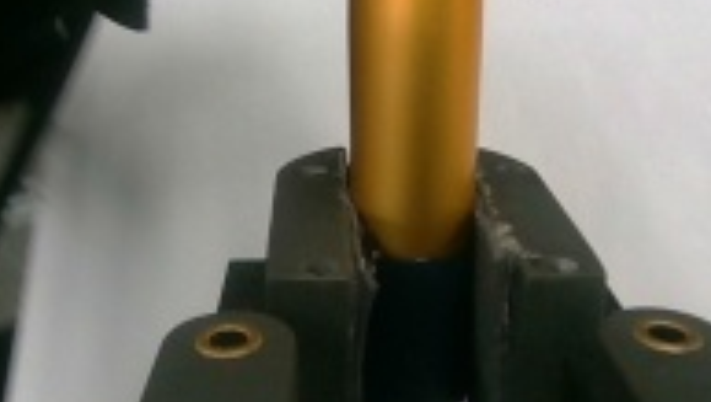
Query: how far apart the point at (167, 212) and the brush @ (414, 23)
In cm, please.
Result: 23.9 cm
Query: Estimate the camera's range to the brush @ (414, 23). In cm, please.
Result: 8.6 cm
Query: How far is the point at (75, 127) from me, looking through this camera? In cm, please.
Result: 35.8 cm
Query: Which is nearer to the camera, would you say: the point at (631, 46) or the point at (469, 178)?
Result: The point at (469, 178)
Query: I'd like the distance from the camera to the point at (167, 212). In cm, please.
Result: 31.0 cm
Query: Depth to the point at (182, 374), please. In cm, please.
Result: 6.9 cm
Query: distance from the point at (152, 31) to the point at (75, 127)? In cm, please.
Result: 7.3 cm
